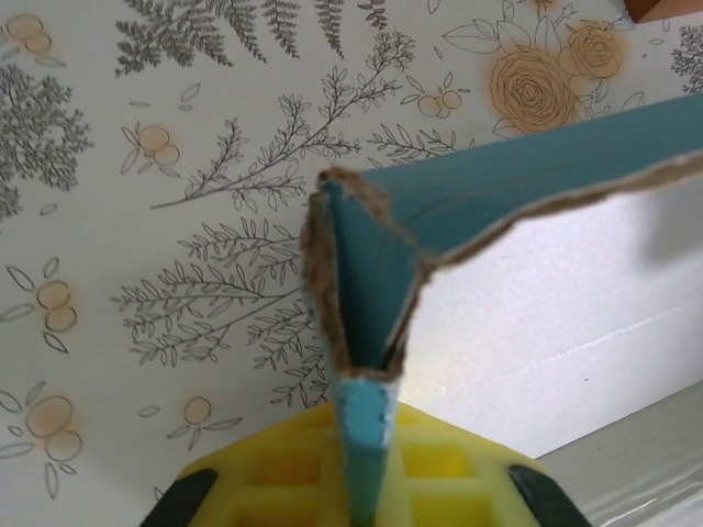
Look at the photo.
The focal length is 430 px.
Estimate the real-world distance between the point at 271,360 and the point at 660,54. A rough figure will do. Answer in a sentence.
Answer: I'd say 22 cm.
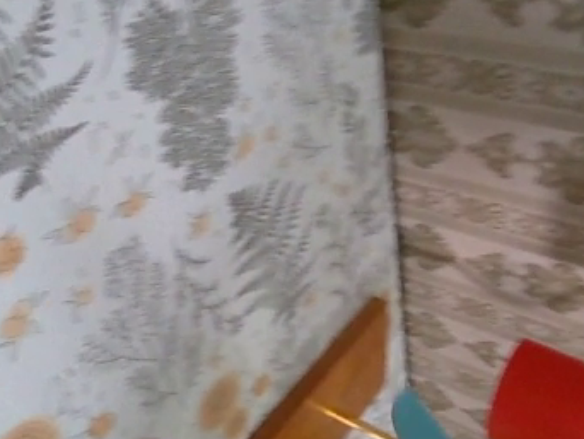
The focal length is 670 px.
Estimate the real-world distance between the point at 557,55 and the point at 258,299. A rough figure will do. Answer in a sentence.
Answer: I'd say 28 cm.
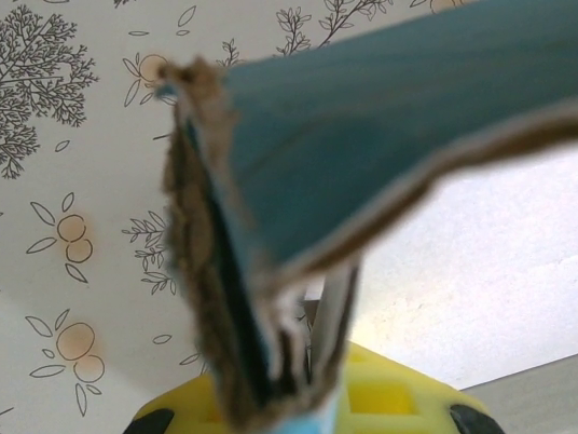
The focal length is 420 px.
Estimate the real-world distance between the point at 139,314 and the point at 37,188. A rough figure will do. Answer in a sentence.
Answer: I'd say 6 cm.
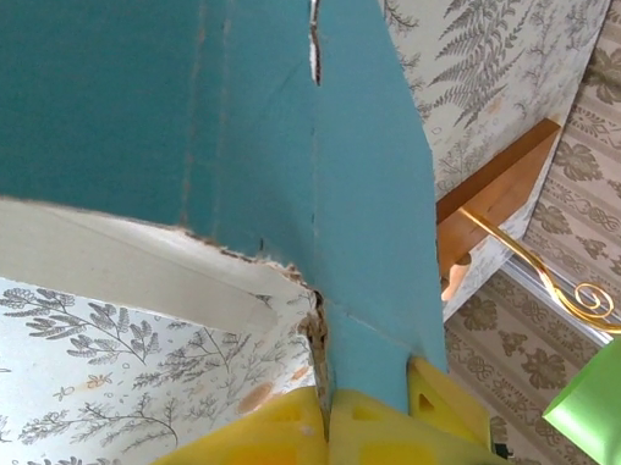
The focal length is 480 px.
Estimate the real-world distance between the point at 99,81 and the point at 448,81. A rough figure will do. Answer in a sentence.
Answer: I'd say 28 cm.
